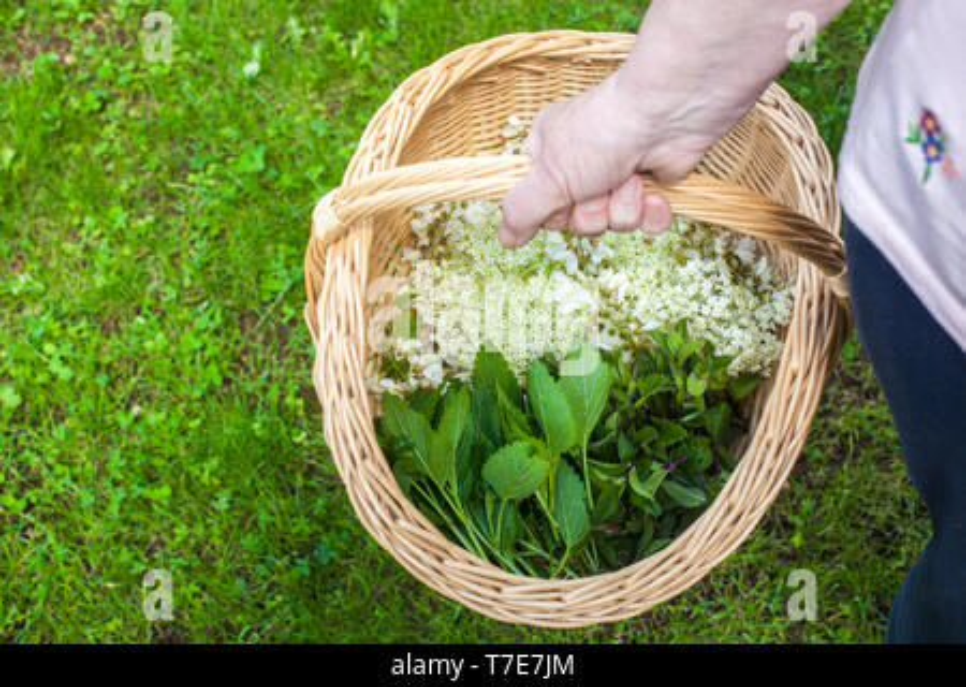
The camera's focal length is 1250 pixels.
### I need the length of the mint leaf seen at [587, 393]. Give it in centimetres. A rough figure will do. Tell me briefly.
About 7 cm.

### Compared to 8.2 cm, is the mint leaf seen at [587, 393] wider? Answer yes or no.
no

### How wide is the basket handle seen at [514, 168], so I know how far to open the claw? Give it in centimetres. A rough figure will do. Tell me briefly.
Around 3 cm, I'd say.

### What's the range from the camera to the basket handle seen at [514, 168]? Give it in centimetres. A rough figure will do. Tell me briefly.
Looks like 80 cm.

